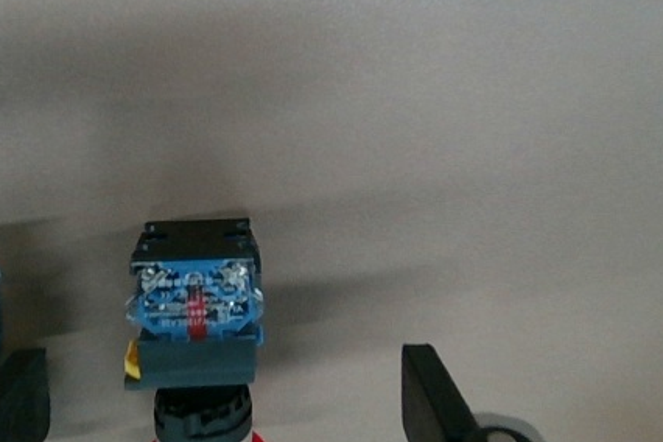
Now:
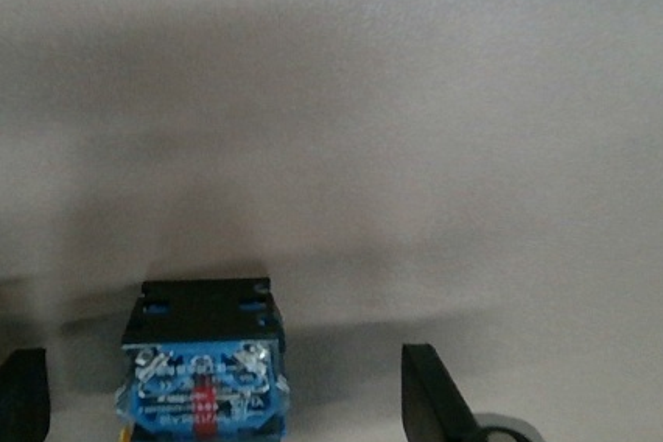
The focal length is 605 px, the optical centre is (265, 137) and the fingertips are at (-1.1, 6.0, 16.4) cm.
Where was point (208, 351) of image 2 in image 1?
[199, 268]
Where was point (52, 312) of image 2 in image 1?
[72, 247]
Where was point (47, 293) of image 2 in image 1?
[68, 231]
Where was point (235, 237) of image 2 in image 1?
[223, 187]
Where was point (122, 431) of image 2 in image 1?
[131, 339]
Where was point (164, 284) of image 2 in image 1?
[163, 222]
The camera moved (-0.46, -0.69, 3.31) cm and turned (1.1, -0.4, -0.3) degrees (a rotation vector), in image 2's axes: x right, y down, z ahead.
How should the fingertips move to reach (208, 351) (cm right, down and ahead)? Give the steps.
In image 1: (199, 268)
Lens distortion: small
Corrected for the turn = (199, 268) rotated by (-1.1, 0.4, 0.3) degrees = (202, 280)
Parallax in y = 280 − 351 = -71 px
Pixels from centre = 280 − 137 = 143 px
Depth = (focal length × move down − pixels from centre × move ahead) / parallax = (605 × (-0.69) − 143 × 3.31) / (-71) = (-417.45 − 473.33) / (-71) = -890.78 / (-71) = 12.5 cm
Right of the camera = (x − centre x) × depth / focal length = (208 − 265) × 12.5 / 605 = -1.2 cm
Down from the camera = (y − centre y) × depth / focal length = (351 − 137) × 12.5 / 605 = 4.4 cm
Offset = (right, down, depth) − fingertips = (-1.2, 4.4, 12.5) − (-1.1, 6.0, 16.4) = (-0.1, -1.6, -3.9) cm
Between the fingers? no
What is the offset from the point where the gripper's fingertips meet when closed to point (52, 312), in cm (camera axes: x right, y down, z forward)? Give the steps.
In image 1: (72, 247)
Lens distortion: small
Corrected for the turn = (72, 247) rotated by (-1.1, 0.4, 0.3) degrees = (75, 258)
Parallax in y = 258 − 312 = -54 px
Pixels from centre = 258 − 137 = 121 px
Depth = (focal length × move down − pixels from centre × move ahead) / parallax = (605 × (-0.69) − 121 × 3.31) / (-54) = (-417.45 − 400.51) / (-54) = -817.96 / (-54) = 15.1 cm
Right of the camera = (x − centre x) × depth / focal length = (52 − 265) × 15.1 / 605 = -5.3 cm
Down from the camera = (y − centre y) × depth / focal length = (312 − 137) × 15.1 / 605 = 4.4 cm
Offset = (right, down, depth) − fingertips = (-5.3, 4.4, 15.1) − (-1.1, 6.0, 16.4) = (-4.2, -1.6, -1.3) cm
Between the fingers? maybe
